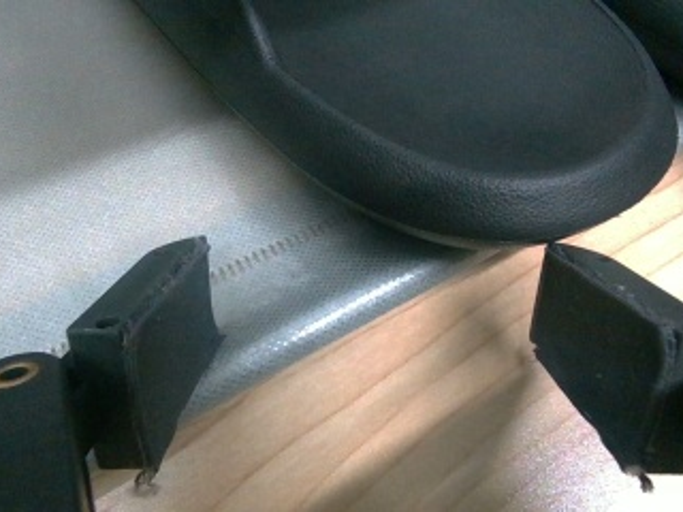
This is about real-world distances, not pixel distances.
- Can you measure the spot at (x=244, y=472) to the spot at (x=299, y=267)?
- about 4.7 cm
- what's the gap in depth from the spot at (x=244, y=472) to the spot at (x=105, y=152)
- about 4.0 cm
- Give an estimate of the distance between the spot at (x=105, y=152) and the spot at (x=329, y=470).
- about 10.6 cm
- Which is the closer of the two, the spot at (x=171, y=350) or the spot at (x=259, y=400)?
- the spot at (x=171, y=350)
- Give me the depth of the spot at (x=329, y=470).
- about 9.2 cm
- Give me the depth of the spot at (x=299, y=267).
- about 11.4 cm
- The spot at (x=295, y=393) is how far from the camera?
- about 10.0 cm
